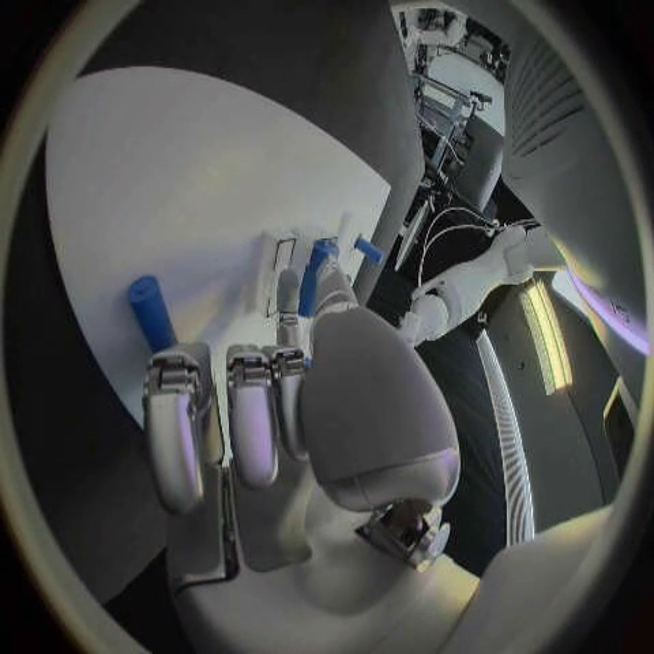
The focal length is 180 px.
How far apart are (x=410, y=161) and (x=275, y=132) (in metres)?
0.39

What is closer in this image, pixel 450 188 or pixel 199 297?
pixel 199 297

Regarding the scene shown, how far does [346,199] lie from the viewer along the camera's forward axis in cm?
18.3

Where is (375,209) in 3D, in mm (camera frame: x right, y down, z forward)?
(86, -153, 272)

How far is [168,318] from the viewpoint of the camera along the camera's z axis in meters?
0.07

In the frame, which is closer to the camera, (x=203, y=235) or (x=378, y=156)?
(x=203, y=235)

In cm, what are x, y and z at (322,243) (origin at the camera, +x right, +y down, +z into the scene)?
(0.0, -5.5, 14.6)

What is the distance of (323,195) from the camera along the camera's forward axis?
0.482 feet

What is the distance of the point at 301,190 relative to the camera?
12.2cm

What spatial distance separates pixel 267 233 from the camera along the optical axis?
0.12m

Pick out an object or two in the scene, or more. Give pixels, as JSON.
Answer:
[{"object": "cylinder", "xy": [151, 312]}]

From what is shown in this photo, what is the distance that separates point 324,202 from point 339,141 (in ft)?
0.15

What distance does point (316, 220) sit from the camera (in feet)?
0.52

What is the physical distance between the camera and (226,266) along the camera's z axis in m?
0.10

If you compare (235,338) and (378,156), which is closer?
(235,338)

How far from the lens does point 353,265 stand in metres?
0.31

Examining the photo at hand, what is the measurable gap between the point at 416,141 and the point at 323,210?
322mm

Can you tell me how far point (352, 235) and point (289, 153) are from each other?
0.512 ft
